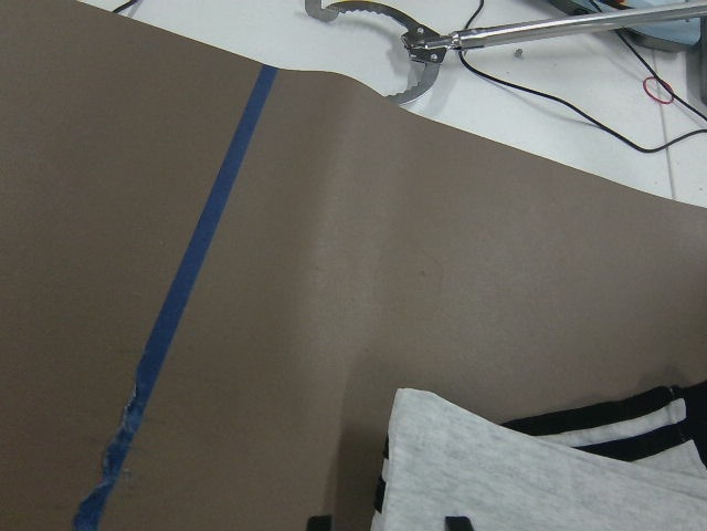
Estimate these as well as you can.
Going straight from the surface at <45, 370> to the surface at <301, 260> covers 125 mm.
Between the surface at <555, 77> and the surface at <304, 125>, the one that comes first in depth is the surface at <304, 125>.
Of the surface at <157, 152> and the surface at <400, 459>, the more remote from the camera is the surface at <157, 152>.
From the surface at <304, 125> to the surface at <612, 391> it is 233 mm.
